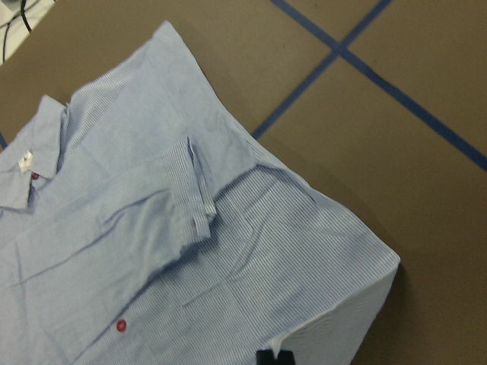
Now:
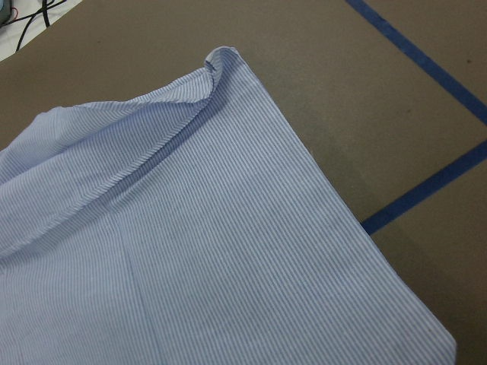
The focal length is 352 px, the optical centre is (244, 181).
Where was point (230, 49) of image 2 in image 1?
[164, 24]
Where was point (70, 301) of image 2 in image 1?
[94, 212]
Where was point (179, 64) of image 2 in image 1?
[133, 42]
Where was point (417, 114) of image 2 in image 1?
[288, 46]
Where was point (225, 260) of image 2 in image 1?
[185, 161]
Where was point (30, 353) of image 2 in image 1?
[76, 249]
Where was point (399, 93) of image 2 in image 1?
[277, 34]
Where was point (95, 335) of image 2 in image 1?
[115, 226]
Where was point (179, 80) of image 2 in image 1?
[136, 54]
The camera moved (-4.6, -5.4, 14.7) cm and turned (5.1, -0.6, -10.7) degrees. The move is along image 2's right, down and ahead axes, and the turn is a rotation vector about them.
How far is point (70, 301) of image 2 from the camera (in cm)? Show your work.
In image 1: (94, 212)
Lens distortion: small
With the camera's turn undone = (94, 212) rotated by (-5.1, 0.6, 10.7) degrees = (91, 215)
Shift in y = 215 − 301 = -86 px
Pixels from centre = 215 − 181 = 34 px
Depth = (focal length × move down − pixels from centre × move ahead) / shift = (352 × (-5.4) − 34 × 14.7) / (-86) = (-1900.8 − 499.8) / (-86) = -2400.6 / (-86) = 27.9 cm
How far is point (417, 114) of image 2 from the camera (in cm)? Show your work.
In image 1: (288, 46)
Lens distortion: small
With the camera's turn undone = (288, 46) rotated by (-5.1, 0.6, 10.7) degrees = (311, 91)
Shift in x = 311 − 417 = -106 px
Pixels from centre = 311 − 244 = 67 px
Depth = (focal length × move right − pixels from centre × move ahead) / shift = (352 × (-4.6) − 67 × 14.7) / (-106) = (-1619.2 − 984.9) / (-106) = -2604.1 / (-106) = 24.6 cm
